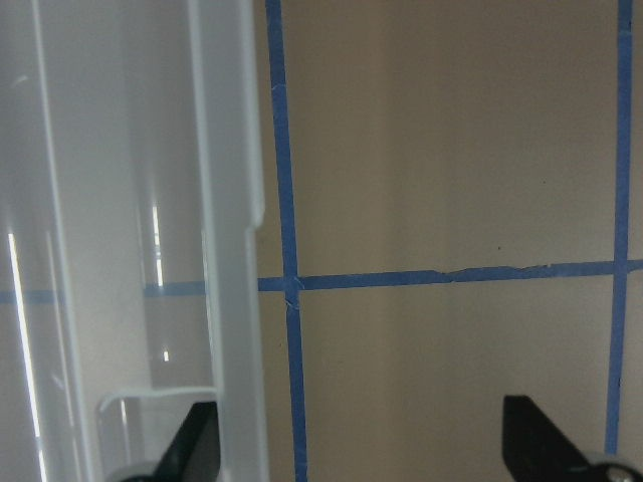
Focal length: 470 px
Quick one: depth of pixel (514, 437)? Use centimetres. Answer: approx. 13.6 cm
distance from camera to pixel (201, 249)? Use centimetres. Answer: approx. 32.8 cm
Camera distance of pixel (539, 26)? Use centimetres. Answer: approx. 31.0 cm
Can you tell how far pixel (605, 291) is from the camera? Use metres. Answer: approx. 0.339 m
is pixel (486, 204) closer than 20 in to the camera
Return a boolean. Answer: true
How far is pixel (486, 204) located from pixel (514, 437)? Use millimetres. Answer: approx. 217 mm
